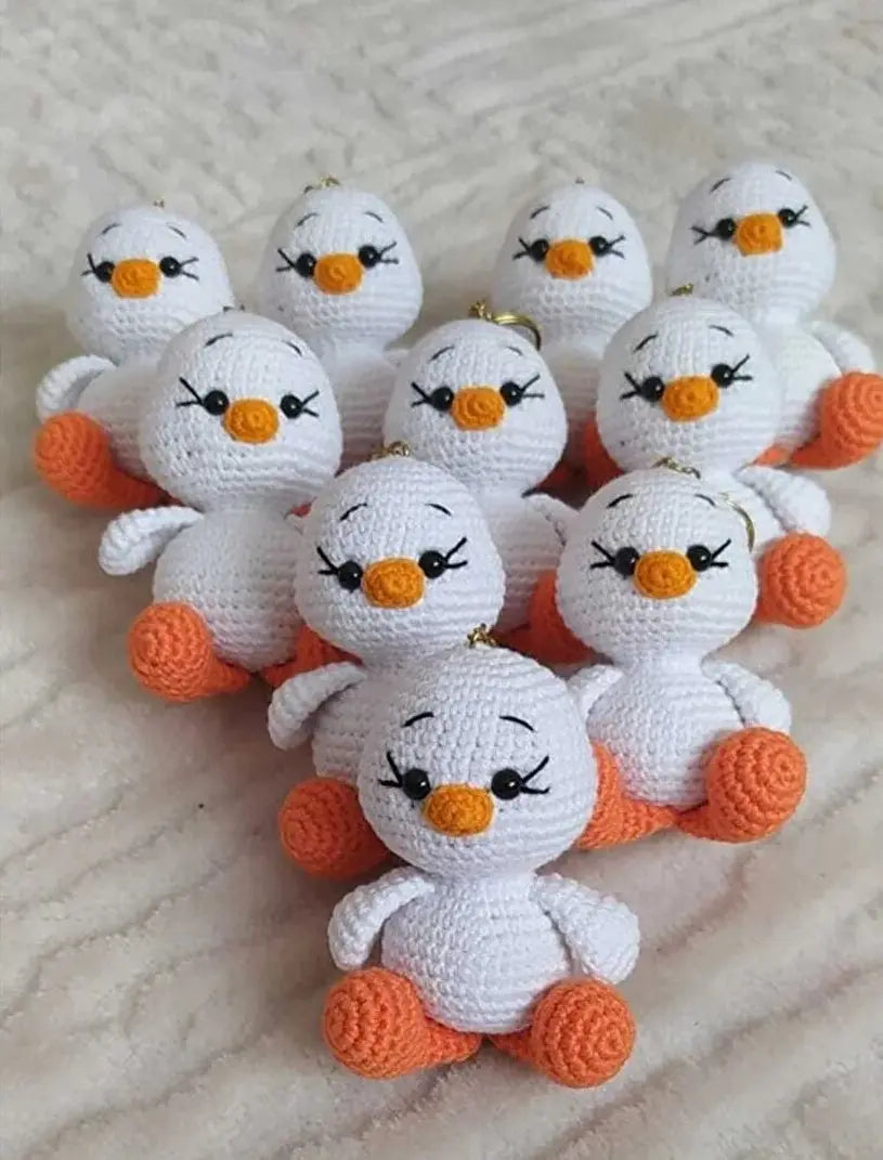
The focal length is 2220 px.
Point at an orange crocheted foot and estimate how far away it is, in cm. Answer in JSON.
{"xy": [388, 1027], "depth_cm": 43.0}
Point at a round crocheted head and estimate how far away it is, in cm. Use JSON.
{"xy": [477, 766], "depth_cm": 42.8}
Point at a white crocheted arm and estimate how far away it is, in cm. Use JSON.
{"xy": [591, 927], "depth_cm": 44.0}
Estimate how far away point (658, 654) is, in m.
0.482
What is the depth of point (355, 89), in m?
0.753
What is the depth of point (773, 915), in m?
0.474
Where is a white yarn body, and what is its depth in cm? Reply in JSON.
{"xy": [478, 952], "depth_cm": 43.6}
